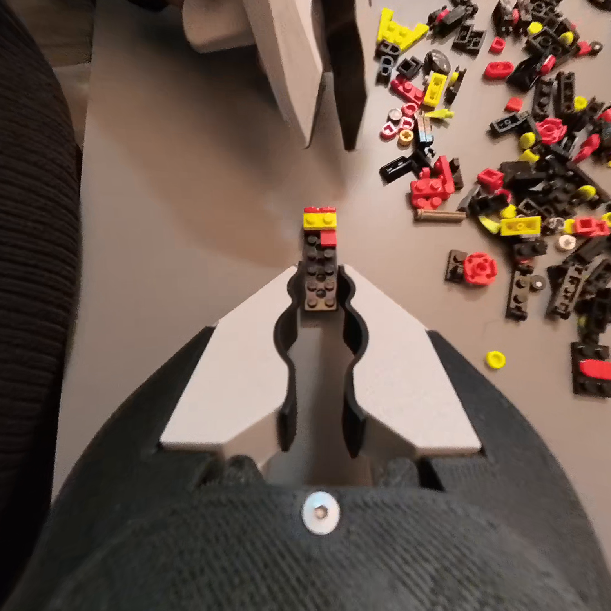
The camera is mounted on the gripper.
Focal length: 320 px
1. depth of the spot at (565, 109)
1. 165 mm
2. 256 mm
1. 165 mm
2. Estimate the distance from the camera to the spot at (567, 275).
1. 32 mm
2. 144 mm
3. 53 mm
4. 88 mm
2. 144 mm
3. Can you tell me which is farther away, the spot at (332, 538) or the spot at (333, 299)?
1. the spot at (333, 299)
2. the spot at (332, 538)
1. the spot at (333, 299)
